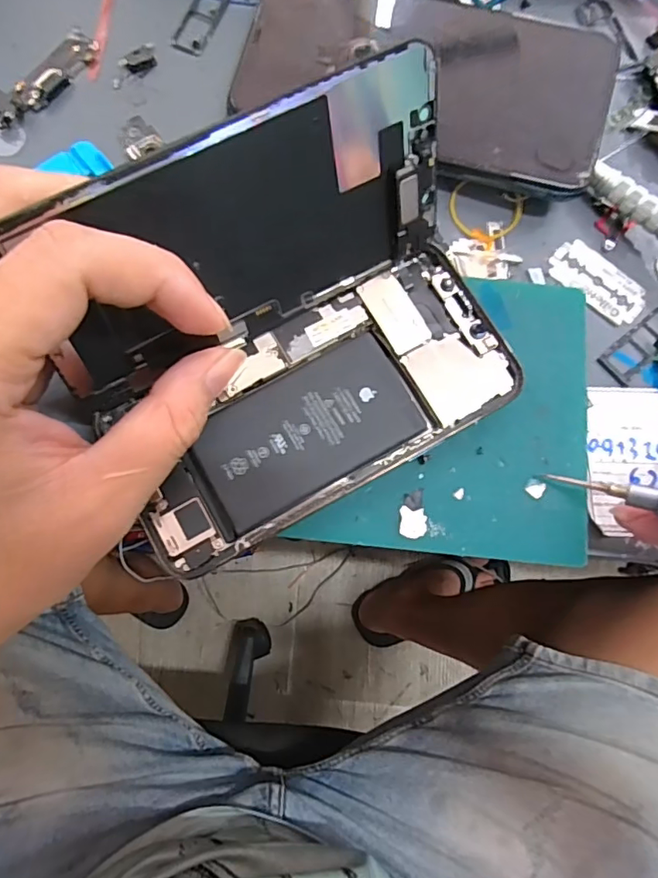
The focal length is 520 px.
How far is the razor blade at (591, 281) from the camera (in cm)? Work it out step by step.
Endpoints: (555, 250), (640, 314)
Actual size: about 4.6 cm
Apparent size = sqrt((640 - 555)^2 + (314 - 250)^2) = 106 px
Distance = focal length * actual size / apparent size = 520 * 4.6 / 106 = 22.6 cm
